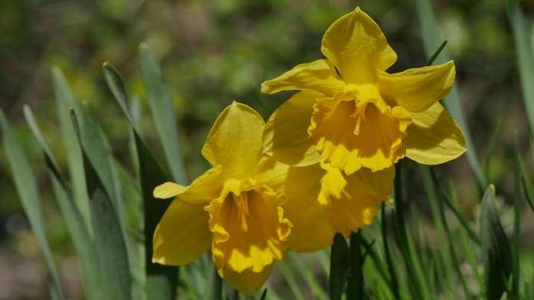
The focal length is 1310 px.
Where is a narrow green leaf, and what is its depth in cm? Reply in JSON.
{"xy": [70, 216], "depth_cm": 70.0}
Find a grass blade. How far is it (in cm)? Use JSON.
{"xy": [152, 207], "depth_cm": 64.5}
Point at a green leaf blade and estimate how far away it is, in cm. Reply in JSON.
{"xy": [162, 112], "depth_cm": 72.7}
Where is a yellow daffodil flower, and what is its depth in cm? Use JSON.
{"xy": [362, 105], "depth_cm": 62.2}
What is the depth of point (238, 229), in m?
0.644
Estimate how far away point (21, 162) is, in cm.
72.8
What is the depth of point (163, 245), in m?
0.645
